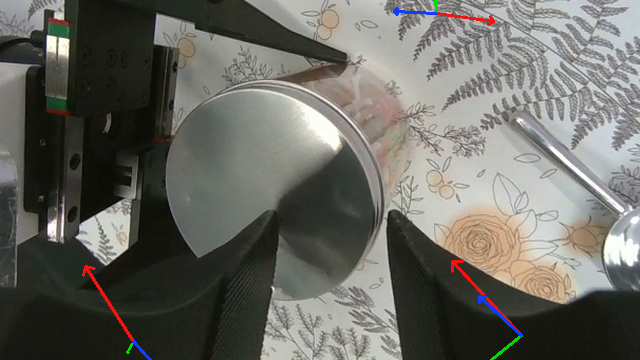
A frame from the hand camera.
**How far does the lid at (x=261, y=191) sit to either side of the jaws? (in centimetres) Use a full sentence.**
The left-right offset of the lid at (x=261, y=191) with respect to the end effector is 2.6 cm left.

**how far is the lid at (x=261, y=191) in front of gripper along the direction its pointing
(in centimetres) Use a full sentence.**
Counting only the direction the gripper points, the lid at (x=261, y=191) is ahead of the jaw tips by 0.9 cm.

